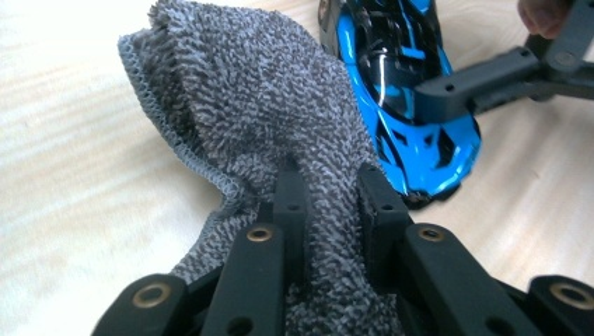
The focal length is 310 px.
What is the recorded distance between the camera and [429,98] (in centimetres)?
11.6

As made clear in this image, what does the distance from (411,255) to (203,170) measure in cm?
6.0

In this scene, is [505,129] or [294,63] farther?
[505,129]

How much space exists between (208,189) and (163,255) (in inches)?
1.14

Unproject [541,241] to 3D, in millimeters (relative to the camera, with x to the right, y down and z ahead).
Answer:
(122, 37, 150)

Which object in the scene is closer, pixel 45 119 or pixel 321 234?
pixel 321 234

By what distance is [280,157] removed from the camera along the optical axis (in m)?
0.086

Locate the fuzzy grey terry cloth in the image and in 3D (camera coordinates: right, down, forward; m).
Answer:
(266, 105), at (-0.008, -0.017, 0.082)

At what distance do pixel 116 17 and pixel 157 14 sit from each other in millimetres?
93

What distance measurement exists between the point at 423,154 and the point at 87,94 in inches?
5.68

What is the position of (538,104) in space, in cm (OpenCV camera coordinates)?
(16.5, -4.4, 20.6)

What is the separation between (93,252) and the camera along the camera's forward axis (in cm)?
10.1

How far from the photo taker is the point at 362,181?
79 mm

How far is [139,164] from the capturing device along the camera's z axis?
118 millimetres

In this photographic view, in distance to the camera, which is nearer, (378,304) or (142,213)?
(378,304)

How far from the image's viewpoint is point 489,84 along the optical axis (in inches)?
4.38

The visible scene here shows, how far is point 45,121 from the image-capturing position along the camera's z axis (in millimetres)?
117

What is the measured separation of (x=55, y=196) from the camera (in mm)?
106
